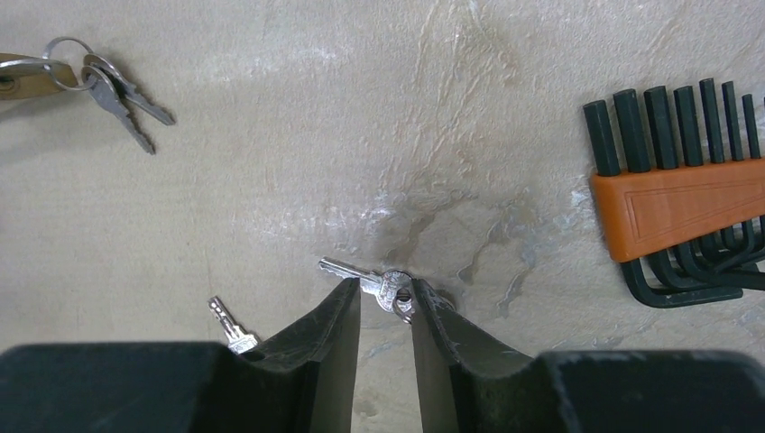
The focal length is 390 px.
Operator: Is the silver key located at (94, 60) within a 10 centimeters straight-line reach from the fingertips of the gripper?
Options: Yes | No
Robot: No
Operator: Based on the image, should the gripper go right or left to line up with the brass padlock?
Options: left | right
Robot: left
